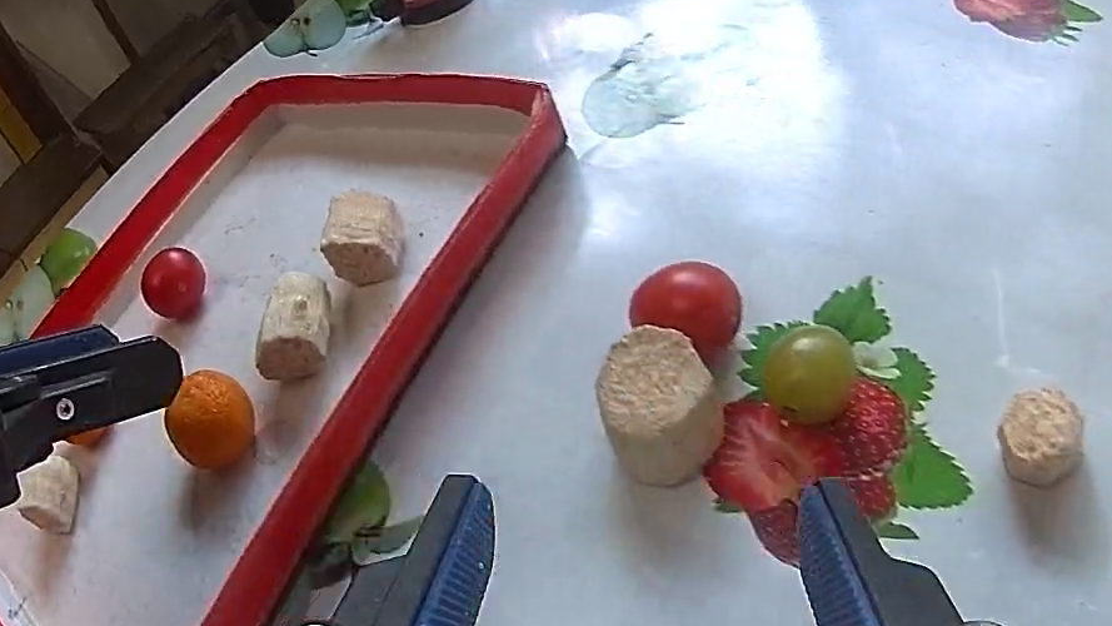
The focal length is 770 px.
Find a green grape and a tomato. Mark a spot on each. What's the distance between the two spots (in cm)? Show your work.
Green grape: at (809, 371), depth ≈ 20.4 cm
Tomato: at (684, 302), depth ≈ 22.1 cm
Difference in the image plane ≈ 3.8 cm
Depth difference = 22.1 − 20.4 = 1.7 cm
Straight-line distance = √(difference in the image plane² + depth difference²) = √(3.8² + 1.7²) = 4.2 cm
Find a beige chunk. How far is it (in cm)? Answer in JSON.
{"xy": [659, 402], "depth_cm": 20.0}
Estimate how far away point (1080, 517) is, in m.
0.176
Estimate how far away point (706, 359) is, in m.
0.227
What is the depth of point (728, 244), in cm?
26.5
